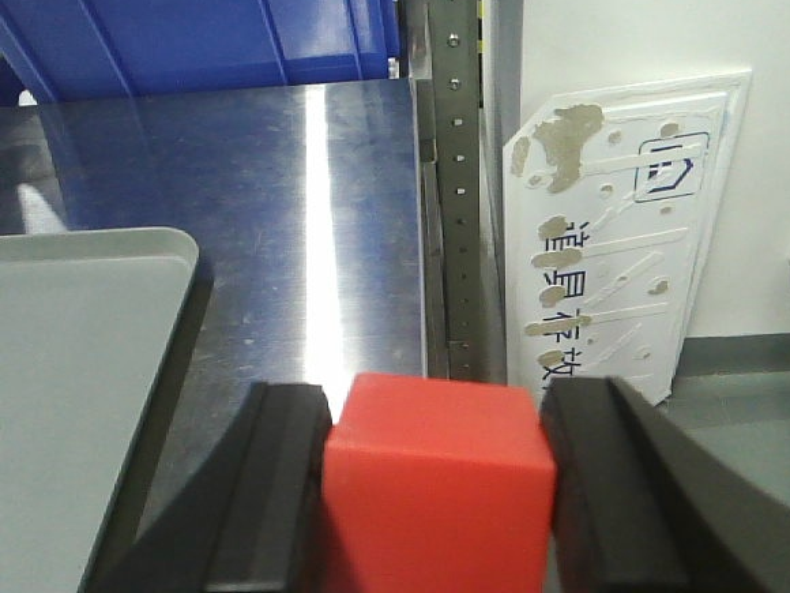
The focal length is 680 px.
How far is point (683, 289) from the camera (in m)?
1.030
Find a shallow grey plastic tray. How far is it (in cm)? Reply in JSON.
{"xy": [91, 300], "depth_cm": 38.7}
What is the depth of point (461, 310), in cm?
96.1
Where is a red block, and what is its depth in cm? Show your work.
Location: (440, 470)
Edges: (323, 483), (555, 483)
Size in the image = 555 − 323 = 232 px
Real size ≈ 3.3 cm
Distance = focal length × real size / size in the image = 680 × 3.3 / 232 = 9.7 cm
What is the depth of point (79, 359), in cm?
35.5
